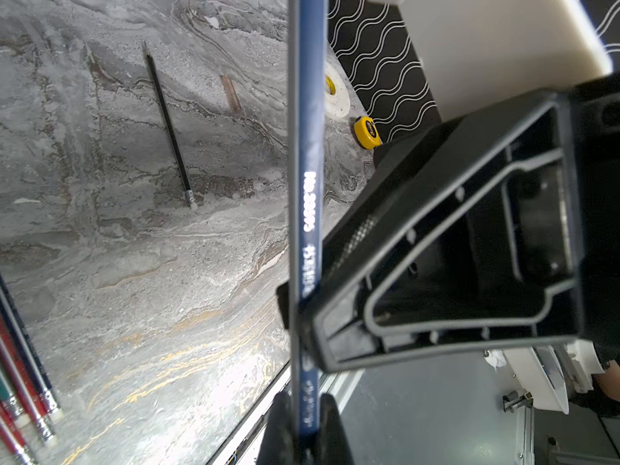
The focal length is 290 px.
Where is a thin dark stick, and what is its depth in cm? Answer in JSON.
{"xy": [150, 60], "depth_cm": 31.8}
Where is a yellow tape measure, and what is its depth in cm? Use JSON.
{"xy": [368, 137], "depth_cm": 55.6}
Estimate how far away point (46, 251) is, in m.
0.216
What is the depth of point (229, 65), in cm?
39.6
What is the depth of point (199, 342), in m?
0.267
